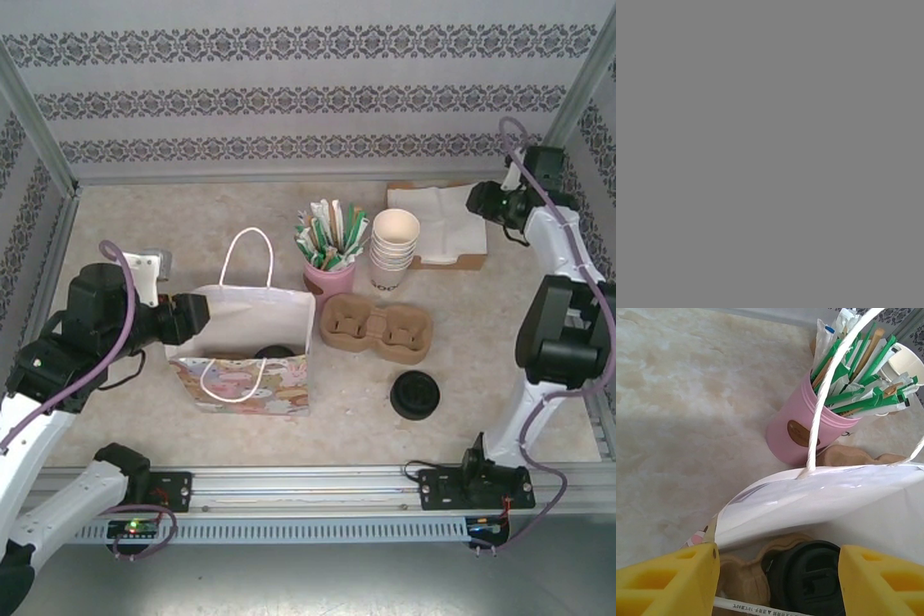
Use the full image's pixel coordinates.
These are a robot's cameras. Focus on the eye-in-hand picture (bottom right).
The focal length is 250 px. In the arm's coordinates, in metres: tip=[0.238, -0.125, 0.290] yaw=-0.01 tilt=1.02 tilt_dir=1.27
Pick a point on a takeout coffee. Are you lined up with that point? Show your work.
Takeout coffee: at (807, 581)
Spot straight below the gripper: (685, 586)
Gap right in the image ≈ 0.102 m
Gap up in the image ≈ 0.003 m
Image right, in the arm's axes = (cos(yaw), sin(yaw)) = (cos(-0.01), sin(-0.01)) = (1.000, -0.010)
Image up, in the arm's axes = (-sin(yaw), cos(yaw)) = (0.010, 1.000)
Move = gap right · image right + gap up · image up = 0.102 · (1.000, -0.010) + 0.003 · (0.010, 1.000) = (0.102, 0.002) m
Target = tip + move = (0.238, -0.125) + (0.102, 0.002) = (0.340, -0.123) m
Length of the move = √(0.102² + 0.002²) = 0.102 m
Lined up (within 0.02 m)? 0.102 ≥ 0.02, so no
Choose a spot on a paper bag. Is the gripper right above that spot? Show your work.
Paper bag: at (865, 501)
Spot straight below the gripper: (685, 586)
Gap right in the image ≈ 0.144 m
Gap up in the image ≈ 0.076 m
Image right, in the arm's axes = (cos(yaw), sin(yaw)) = (cos(-0.01), sin(-0.01)) = (1.000, -0.010)
Image up, in the arm's axes = (-sin(yaw), cos(yaw)) = (0.010, 1.000)
Move = gap right · image right + gap up · image up = 0.144 · (1.000, -0.010) + 0.076 · (0.010, 1.000) = (0.145, 0.075) m
Target = tip + move = (0.238, -0.125) + (0.145, 0.075) = (0.383, -0.050) m
Length of the move = √(0.145² + 0.075²) = 0.163 m
Lined up (within 0.02 m)? 0.163 ≥ 0.02, so no
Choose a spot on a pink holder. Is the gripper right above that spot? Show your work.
Pink holder: at (797, 423)
Spot straight below the gripper: (685, 586)
Gap right in the image ≈ 0.111 m
Gap up in the image ≈ 0.217 m
Image right, in the arm's axes = (cos(yaw), sin(yaw)) = (cos(-0.01), sin(-0.01)) = (1.000, -0.010)
Image up, in the arm's axes = (-sin(yaw), cos(yaw)) = (0.010, 1.000)
Move = gap right · image right + gap up · image up = 0.111 · (1.000, -0.010) + 0.217 · (0.010, 1.000) = (0.113, 0.216) m
Target = tip + move = (0.238, -0.125) + (0.113, 0.216) = (0.351, 0.091) m
Length of the move = √(0.113² + 0.216²) = 0.244 m
Lined up (within 0.02 m)? 0.244 ≥ 0.02, so no
